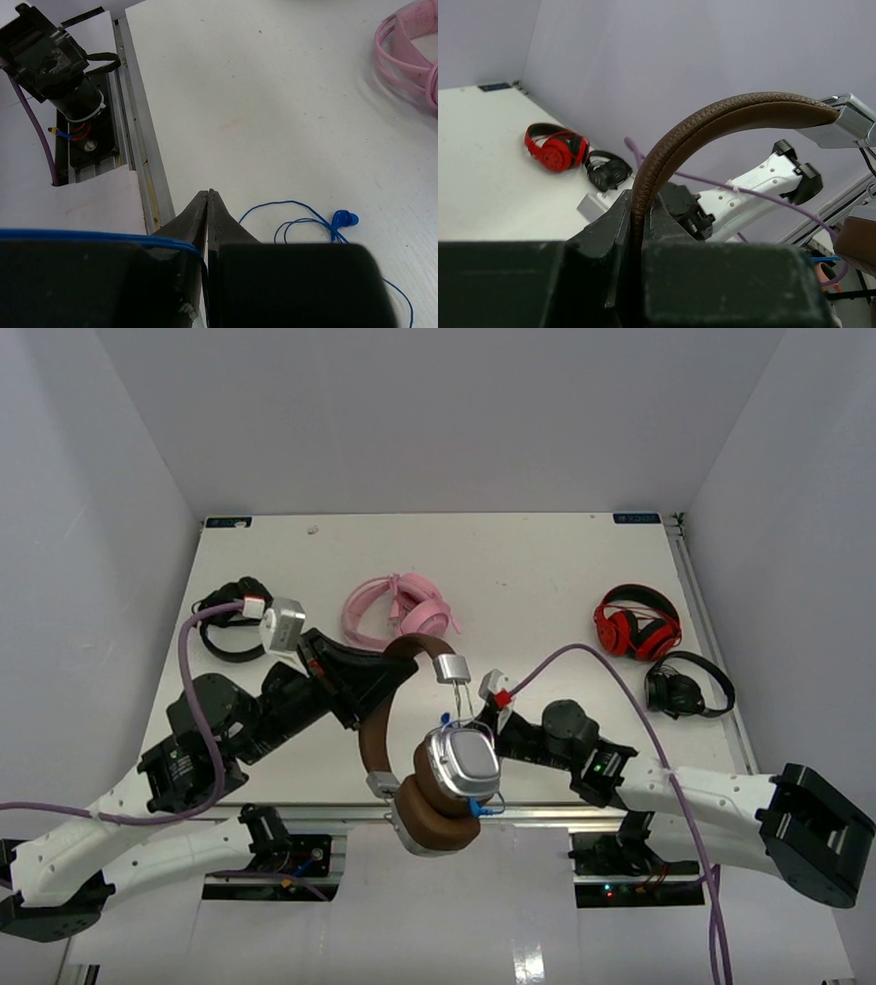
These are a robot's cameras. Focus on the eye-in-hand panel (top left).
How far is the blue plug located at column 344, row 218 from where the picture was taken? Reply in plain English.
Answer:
Looking through the camera, the blue plug located at column 344, row 218 is about 251 mm away.
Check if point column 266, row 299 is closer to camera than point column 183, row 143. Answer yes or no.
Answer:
Yes
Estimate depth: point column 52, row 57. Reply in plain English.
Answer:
Along the camera's viewing axis, point column 52, row 57 is 304 mm out.
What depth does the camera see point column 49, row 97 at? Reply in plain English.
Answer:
Measured from the camera, point column 49, row 97 is 339 mm away.
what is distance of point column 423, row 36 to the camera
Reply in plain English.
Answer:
Seen from the camera, point column 423, row 36 lies at a depth of 349 mm.
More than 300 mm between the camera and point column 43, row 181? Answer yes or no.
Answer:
Yes
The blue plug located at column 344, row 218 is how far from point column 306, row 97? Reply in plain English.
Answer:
As the crow flies, point column 306, row 97 to the blue plug located at column 344, row 218 is 169 mm.
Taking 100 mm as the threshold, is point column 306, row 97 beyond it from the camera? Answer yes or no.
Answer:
Yes
